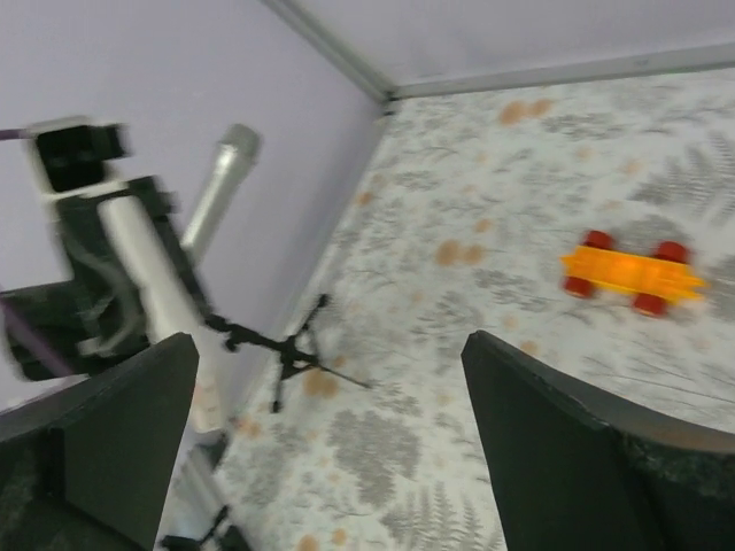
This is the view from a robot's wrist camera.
the orange toy car at <657, 276> side-to-side offset from the gripper axis (millimetres; positive means right)	+271
the orange toy car at <657, 276> approach-axis distance ahead of gripper (millimetres)	185
